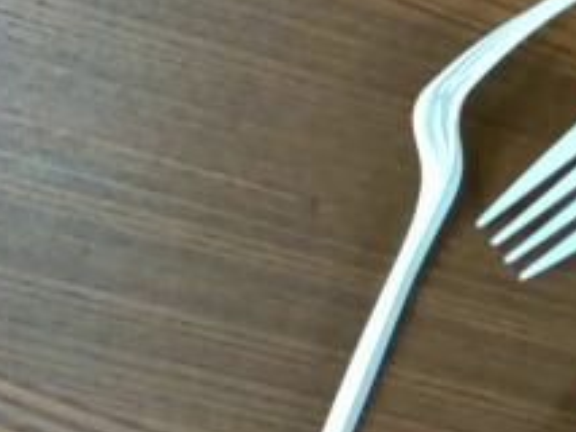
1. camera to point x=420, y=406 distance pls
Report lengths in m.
Point x=420, y=406 sits about 0.219 meters away.
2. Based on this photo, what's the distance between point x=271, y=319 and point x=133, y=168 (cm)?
It's about 5.0 centimeters.
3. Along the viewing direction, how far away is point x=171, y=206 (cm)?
22.6 centimeters or so.
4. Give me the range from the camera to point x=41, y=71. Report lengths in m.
0.230 meters.
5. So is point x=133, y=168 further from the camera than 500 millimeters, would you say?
no
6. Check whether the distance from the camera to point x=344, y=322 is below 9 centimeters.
no
